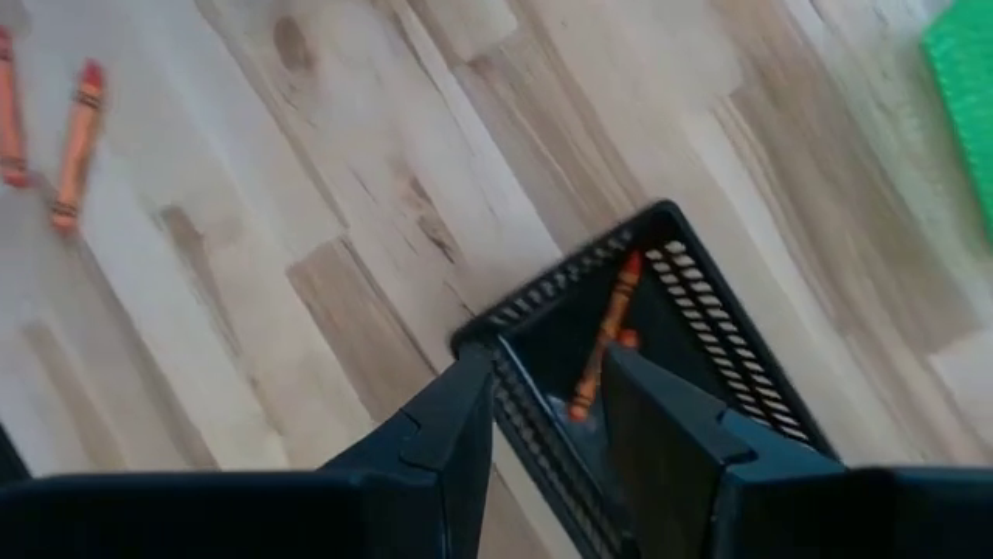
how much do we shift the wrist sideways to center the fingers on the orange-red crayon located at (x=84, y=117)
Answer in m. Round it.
left by 0.24 m

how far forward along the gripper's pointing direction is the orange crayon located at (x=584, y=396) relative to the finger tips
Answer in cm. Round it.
13 cm

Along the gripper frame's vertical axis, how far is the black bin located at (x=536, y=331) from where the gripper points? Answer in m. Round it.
down by 0.06 m

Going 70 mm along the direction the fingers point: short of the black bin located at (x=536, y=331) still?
yes

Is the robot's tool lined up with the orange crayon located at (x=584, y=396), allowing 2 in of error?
no

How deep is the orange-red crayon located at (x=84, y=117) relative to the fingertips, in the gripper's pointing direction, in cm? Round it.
19 cm

